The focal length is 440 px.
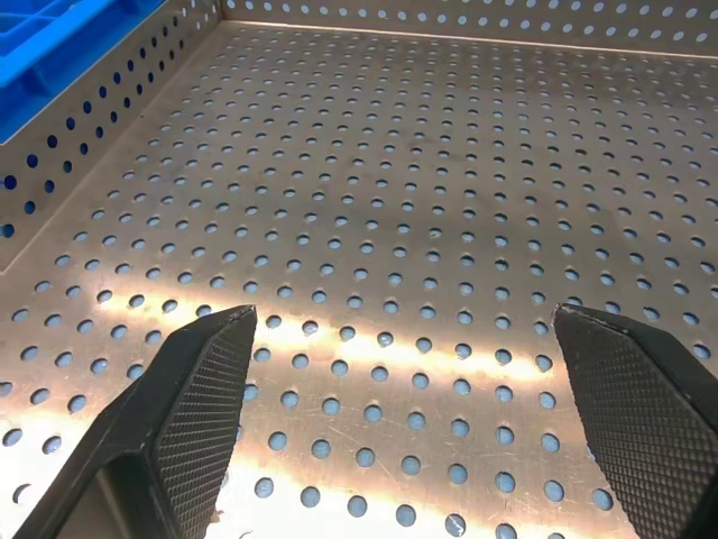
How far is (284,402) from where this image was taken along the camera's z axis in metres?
0.168

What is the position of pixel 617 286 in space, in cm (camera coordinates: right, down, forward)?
(12.2, 0.9, 20.2)

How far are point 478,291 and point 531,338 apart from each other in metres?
0.030

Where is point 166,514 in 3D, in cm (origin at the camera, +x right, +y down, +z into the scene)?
(-2.5, 3.4, 6.0)

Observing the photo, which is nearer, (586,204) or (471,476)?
(471,476)

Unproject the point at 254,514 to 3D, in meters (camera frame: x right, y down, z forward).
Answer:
(-0.032, 0.081, 0.144)

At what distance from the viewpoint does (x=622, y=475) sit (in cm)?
7.6

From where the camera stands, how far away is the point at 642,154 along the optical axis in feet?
0.861

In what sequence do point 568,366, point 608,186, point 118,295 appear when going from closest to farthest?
1. point 568,366
2. point 118,295
3. point 608,186

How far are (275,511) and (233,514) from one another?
14 mm

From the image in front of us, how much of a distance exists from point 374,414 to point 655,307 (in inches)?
5.35

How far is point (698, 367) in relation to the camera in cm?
6.9

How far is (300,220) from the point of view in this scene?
227 millimetres

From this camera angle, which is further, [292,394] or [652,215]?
[652,215]

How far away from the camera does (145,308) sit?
0.195 metres

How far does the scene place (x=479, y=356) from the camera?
17.9 centimetres

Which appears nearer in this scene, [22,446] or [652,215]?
[22,446]

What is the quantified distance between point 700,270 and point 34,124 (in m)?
0.325

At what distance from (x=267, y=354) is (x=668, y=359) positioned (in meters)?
0.142

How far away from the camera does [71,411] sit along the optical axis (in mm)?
166

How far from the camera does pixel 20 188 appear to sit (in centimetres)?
21.0

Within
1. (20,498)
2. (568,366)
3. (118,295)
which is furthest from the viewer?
(118,295)

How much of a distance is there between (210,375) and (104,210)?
7.77 inches
